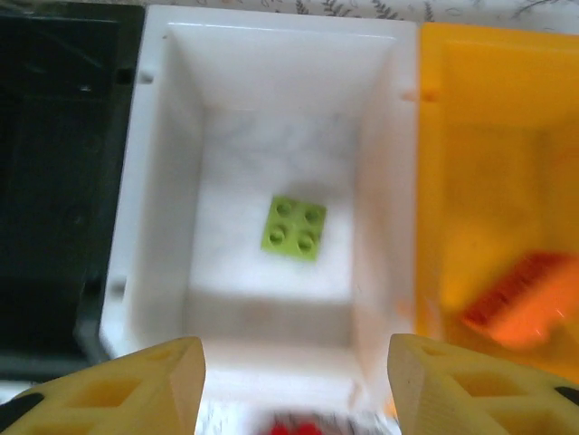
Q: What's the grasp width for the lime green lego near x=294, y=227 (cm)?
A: 3.1 cm
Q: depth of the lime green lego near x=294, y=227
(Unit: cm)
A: 19.6 cm
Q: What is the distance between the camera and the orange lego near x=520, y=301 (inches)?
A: 7.3 in
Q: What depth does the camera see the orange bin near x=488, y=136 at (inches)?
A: 8.9 in
